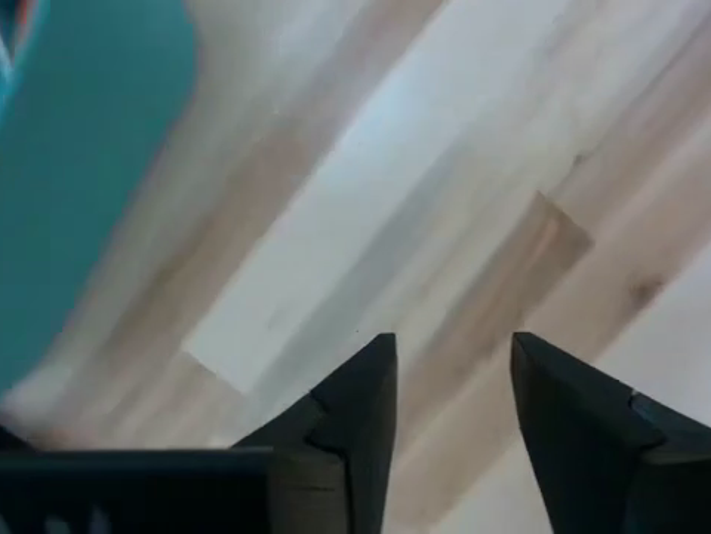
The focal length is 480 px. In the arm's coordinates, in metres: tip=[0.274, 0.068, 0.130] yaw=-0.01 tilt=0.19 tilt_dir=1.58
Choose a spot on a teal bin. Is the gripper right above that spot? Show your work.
Teal bin: pixel (65, 177)
Where the gripper would land: (432, 266)
Error right in the picture ≈ -0.129 m
Error up in the picture ≈ 0.044 m
Picture right, in the arm's axes = (cos(yaw), sin(yaw)) = (cos(-0.01), sin(-0.01)) = (1.000, -0.010)
Picture up, in the arm's axes = (-sin(yaw), cos(yaw)) = (0.010, 1.000)
Move = error right × picture right + error up × picture up = -0.129 × (1.000, -0.010) + 0.044 × (0.010, 1.000) = (-0.129, 0.045) m
Target = tip + move = (0.274, 0.068) + (-0.129, 0.045) = (0.145, 0.113) m
Distance to move = √((-0.129)² + 0.045²) = 0.137 m
Lined up (within 0.02 m)? 0.137 ≥ 0.02, so no
